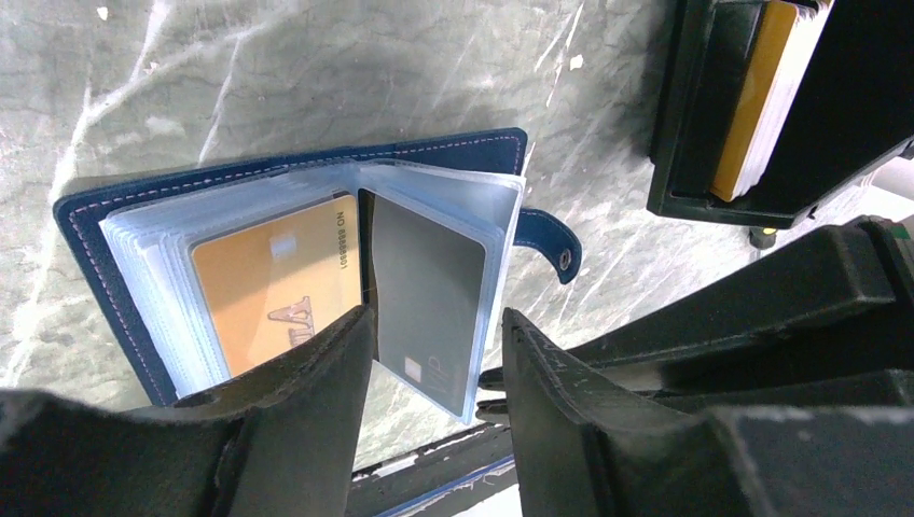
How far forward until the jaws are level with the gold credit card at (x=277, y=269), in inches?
0.5
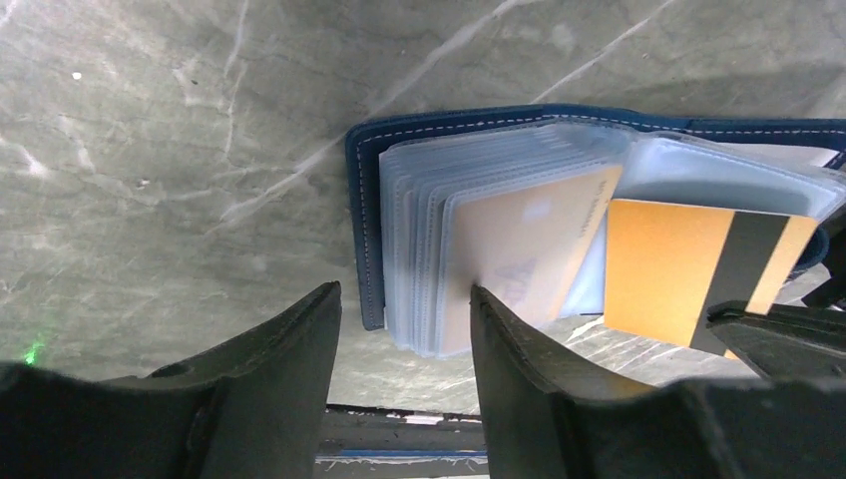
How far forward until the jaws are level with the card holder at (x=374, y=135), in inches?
0.7
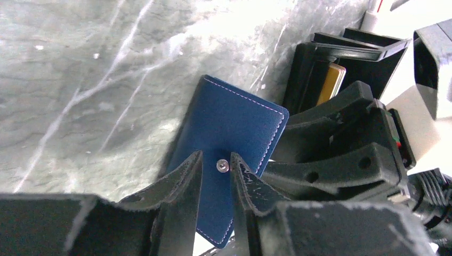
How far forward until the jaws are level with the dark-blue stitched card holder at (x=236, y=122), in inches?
1.0
